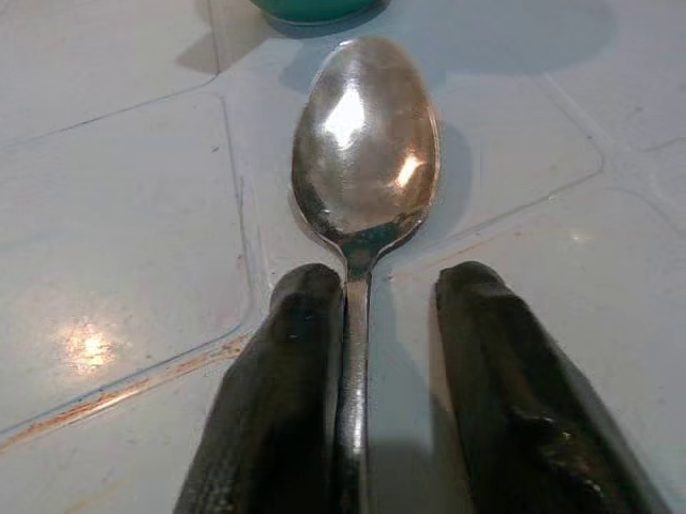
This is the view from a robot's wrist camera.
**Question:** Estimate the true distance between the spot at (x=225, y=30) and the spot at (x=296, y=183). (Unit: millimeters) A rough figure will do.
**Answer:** 95 mm

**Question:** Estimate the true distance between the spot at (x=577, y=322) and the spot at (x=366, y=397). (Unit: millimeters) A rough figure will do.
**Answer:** 49 mm

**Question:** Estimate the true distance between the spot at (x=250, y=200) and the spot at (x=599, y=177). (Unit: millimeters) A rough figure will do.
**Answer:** 97 mm

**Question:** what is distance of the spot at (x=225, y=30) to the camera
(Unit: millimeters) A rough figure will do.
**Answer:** 178 mm

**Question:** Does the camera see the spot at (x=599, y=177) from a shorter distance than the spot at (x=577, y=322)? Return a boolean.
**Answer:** false

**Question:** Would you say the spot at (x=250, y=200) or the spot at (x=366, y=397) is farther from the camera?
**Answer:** the spot at (x=250, y=200)

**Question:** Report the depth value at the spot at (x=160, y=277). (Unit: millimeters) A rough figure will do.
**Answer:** 112 mm

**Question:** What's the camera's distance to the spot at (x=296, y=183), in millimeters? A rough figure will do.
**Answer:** 124 mm

